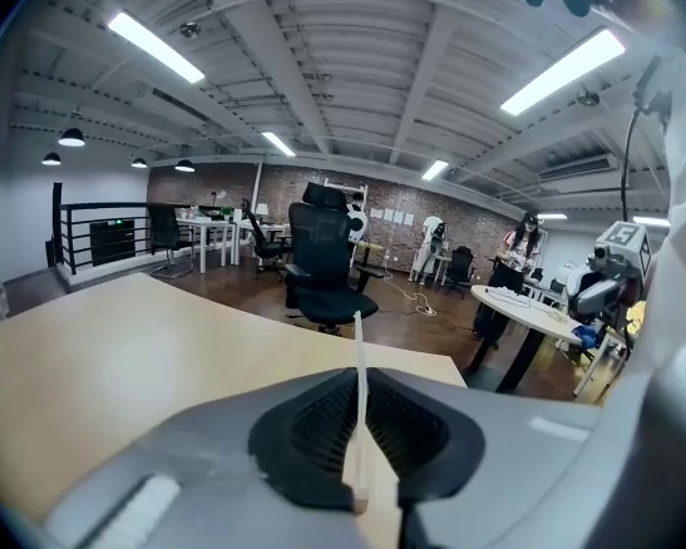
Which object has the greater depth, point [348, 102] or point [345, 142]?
point [345, 142]
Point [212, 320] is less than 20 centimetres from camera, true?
no
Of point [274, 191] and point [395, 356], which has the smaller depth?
point [395, 356]
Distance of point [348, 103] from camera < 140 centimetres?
no
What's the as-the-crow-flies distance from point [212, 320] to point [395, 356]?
39 centimetres
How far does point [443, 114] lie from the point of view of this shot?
198 centimetres
